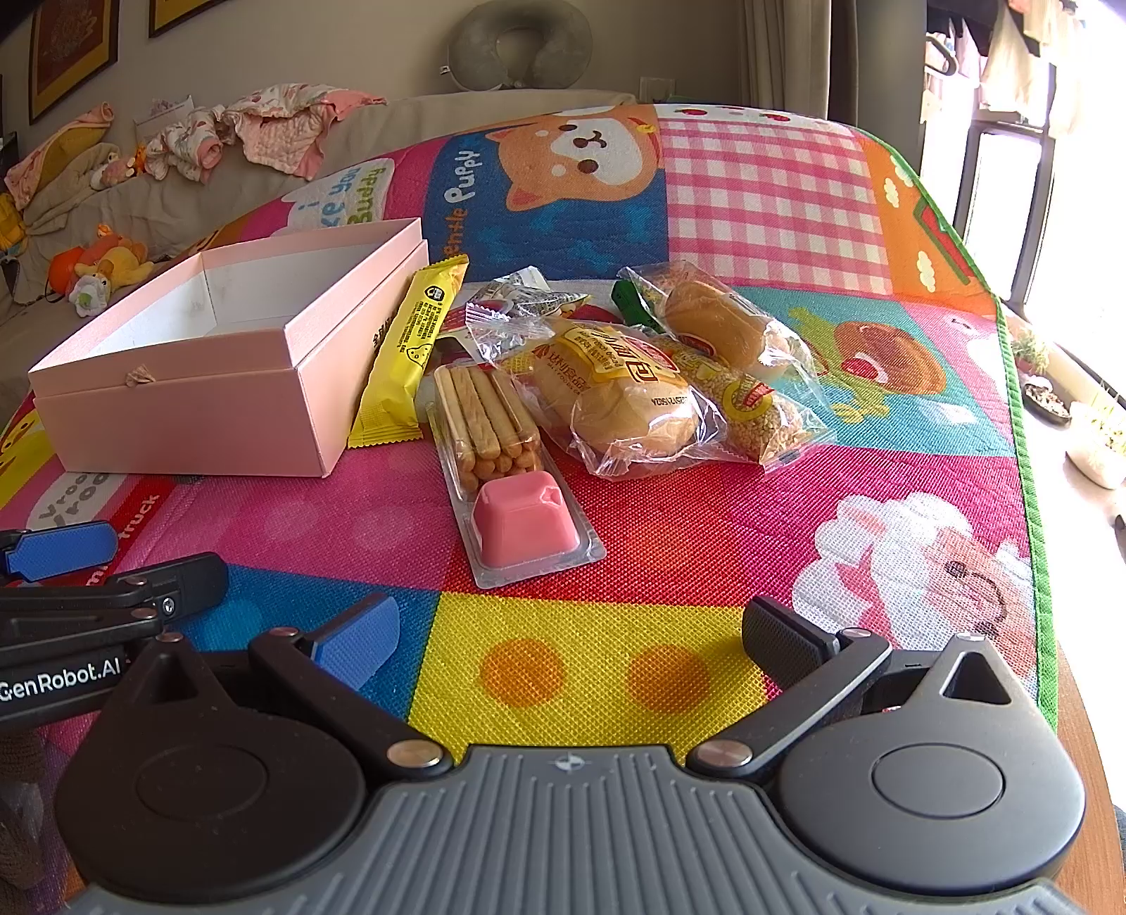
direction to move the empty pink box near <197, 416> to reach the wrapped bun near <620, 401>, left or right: right
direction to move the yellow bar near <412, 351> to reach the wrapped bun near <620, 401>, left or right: right
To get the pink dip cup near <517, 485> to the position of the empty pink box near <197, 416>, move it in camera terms 14.0 centimeters left, 2.8 centimeters up and 0.9 centimeters forward.
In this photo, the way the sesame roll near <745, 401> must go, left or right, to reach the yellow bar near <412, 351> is left.
